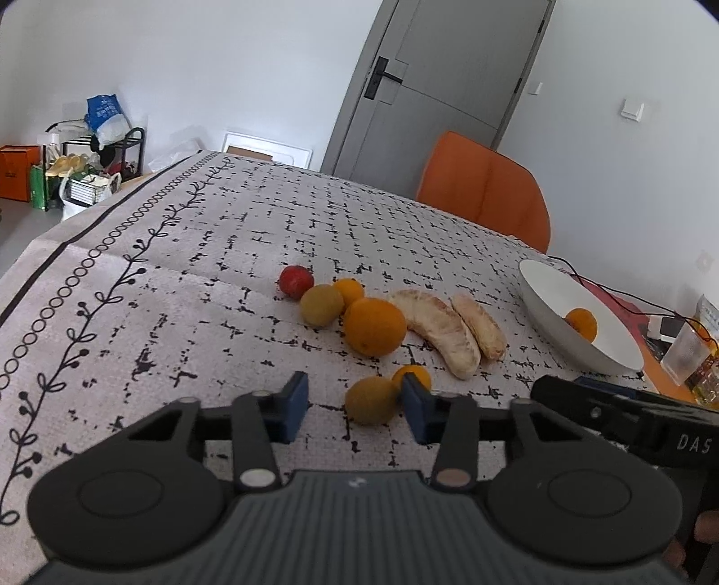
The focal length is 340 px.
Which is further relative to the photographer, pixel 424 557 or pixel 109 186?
pixel 109 186

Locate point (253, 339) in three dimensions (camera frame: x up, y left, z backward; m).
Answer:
(-0.022, 0.060, -0.186)

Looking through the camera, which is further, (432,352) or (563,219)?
(563,219)

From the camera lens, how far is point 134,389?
127mm

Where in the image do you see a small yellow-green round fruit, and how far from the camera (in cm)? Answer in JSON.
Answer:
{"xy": [370, 399], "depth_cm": 15.2}

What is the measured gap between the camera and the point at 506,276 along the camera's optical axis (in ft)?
1.36

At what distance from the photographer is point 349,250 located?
30.4 centimetres

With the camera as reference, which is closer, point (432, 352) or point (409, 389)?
point (409, 389)

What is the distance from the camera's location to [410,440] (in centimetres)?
16.3

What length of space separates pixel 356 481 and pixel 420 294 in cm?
21.2

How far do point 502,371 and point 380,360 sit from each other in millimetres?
106

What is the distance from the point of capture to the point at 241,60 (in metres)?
1.25

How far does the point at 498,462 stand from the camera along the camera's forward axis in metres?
0.16

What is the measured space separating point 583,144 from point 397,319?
139.4 centimetres

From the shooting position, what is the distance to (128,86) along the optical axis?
1191 millimetres

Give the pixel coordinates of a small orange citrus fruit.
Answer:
(418, 372)

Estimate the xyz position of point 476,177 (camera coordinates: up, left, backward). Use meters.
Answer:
(0.332, -0.323, -0.822)

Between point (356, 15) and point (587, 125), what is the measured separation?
1.18 m

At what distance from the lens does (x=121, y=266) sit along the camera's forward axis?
18.5 cm
